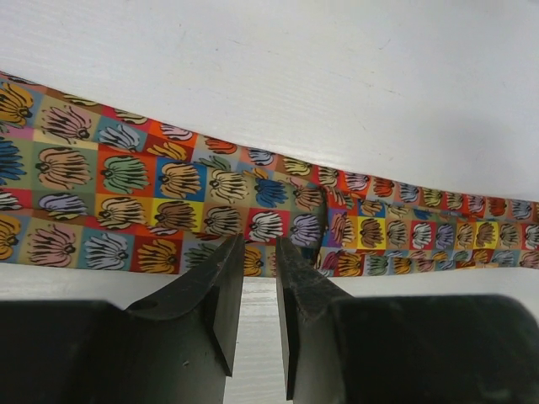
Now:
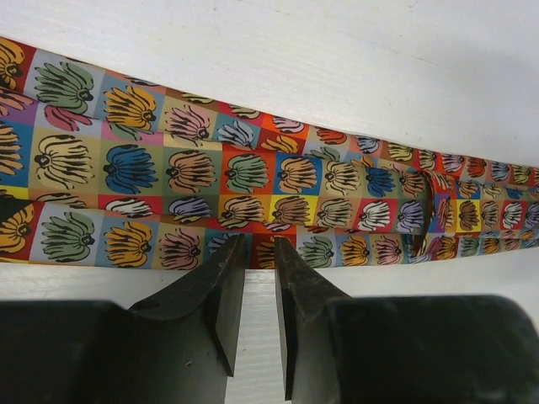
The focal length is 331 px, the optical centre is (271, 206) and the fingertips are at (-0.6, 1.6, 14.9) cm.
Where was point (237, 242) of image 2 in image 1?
[235, 243]
